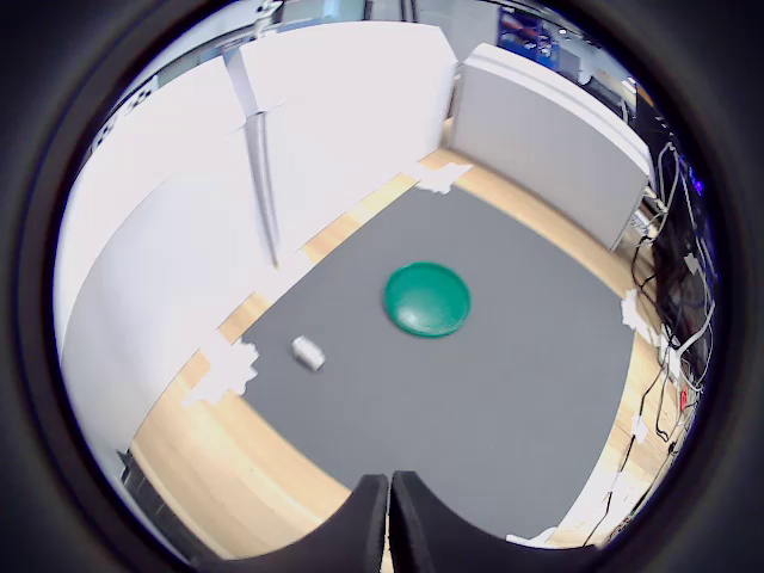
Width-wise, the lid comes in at 86 mm.
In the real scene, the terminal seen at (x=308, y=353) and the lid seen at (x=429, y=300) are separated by 128 mm, point to point.
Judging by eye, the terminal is 276 mm from the camera.
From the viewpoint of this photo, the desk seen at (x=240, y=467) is 227 mm away.
